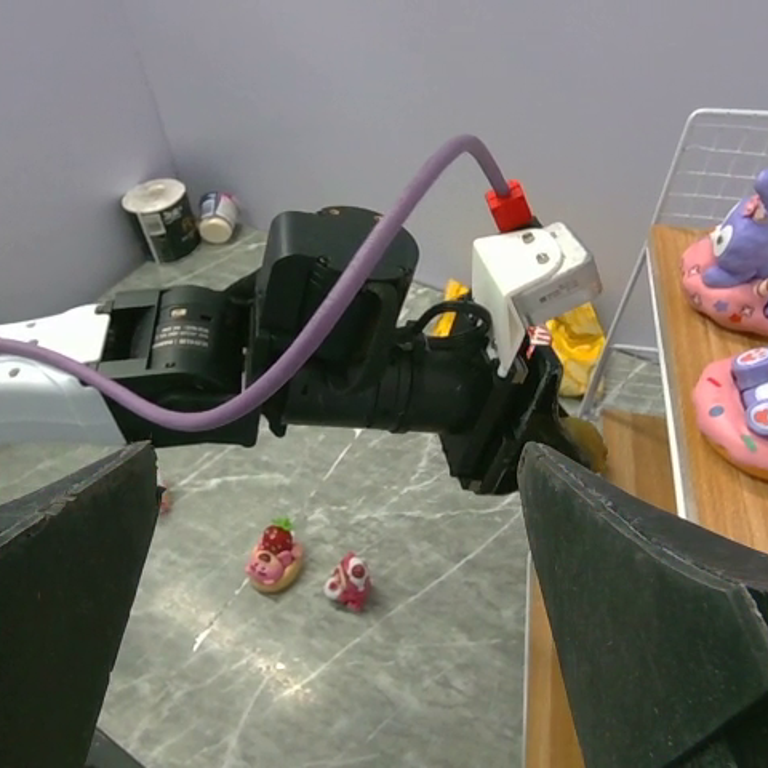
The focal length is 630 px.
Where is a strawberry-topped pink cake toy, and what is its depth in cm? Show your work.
Pixel: (277, 556)
Edge pixels: (261, 591), (292, 528)
Span in the image = sqrt((292 - 261)**2 + (591 - 528)**2) = 70 px
Actual span ~ 7.1 cm
Depth = focal length * actual span / span in the image = 630 * 7.1 / 70 = 63.9 cm
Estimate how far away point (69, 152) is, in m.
0.906
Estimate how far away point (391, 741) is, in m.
0.558
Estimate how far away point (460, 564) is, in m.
0.669
